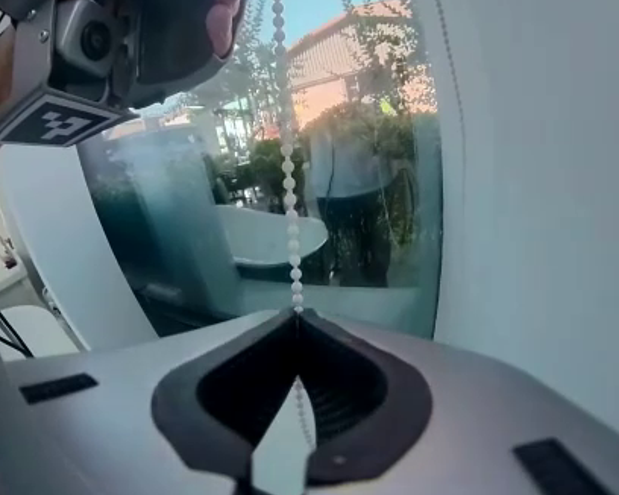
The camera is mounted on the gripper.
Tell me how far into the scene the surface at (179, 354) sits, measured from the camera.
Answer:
About 2.8 inches.
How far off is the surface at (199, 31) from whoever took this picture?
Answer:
About 2.6 inches.
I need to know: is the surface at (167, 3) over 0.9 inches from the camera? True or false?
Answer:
True.
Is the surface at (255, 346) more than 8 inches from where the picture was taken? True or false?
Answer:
False.
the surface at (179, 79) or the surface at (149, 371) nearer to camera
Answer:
The surface at (149, 371).
